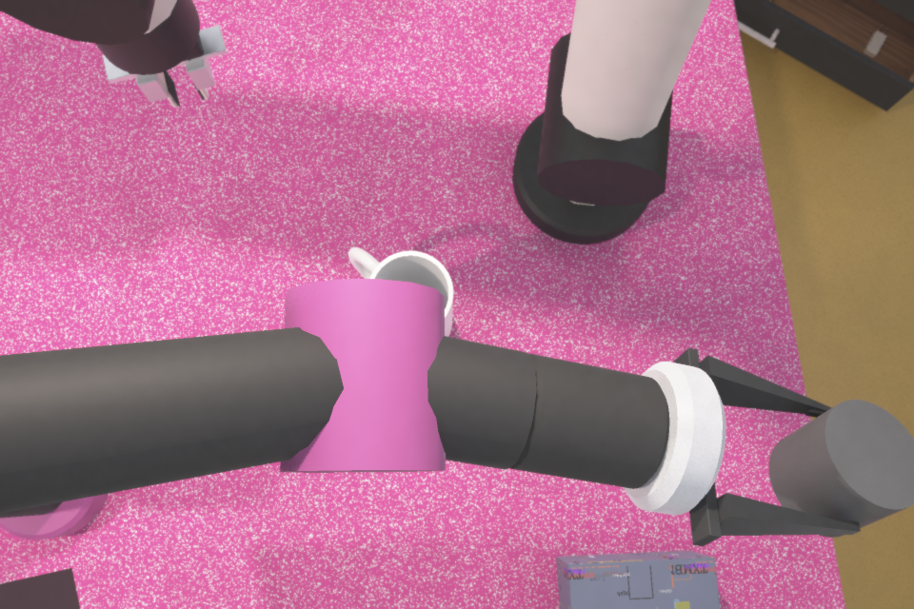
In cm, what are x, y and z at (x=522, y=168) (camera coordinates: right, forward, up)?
(5.8, 75.0, 12.0)

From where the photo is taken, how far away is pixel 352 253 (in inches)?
26.61

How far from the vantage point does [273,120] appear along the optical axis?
0.795m

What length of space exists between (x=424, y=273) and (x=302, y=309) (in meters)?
0.355

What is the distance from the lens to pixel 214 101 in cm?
79.8

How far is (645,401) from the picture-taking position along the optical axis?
37.9 centimetres

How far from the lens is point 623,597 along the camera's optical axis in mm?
642

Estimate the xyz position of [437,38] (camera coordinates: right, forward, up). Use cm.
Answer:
(-1.9, 81.4, 25.5)

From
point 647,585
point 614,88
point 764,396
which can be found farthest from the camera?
point 647,585

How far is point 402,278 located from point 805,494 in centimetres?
38.8

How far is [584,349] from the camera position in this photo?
753mm

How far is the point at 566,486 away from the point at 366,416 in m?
0.430

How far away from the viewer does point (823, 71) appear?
1587 millimetres

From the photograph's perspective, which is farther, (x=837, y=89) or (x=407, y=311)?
(x=837, y=89)

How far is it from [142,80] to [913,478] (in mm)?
572

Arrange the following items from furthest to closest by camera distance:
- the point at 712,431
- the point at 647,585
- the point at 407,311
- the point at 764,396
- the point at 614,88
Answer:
1. the point at 647,585
2. the point at 614,88
3. the point at 764,396
4. the point at 712,431
5. the point at 407,311

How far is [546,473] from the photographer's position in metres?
0.381

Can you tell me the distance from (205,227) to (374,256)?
0.514 ft

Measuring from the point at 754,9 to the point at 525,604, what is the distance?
125.0 cm

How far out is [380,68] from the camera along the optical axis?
2.647ft

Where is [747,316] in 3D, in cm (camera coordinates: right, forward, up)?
(26.0, 76.1, -1.1)

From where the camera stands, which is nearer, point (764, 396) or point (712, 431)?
point (712, 431)

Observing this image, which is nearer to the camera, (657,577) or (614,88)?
(614,88)
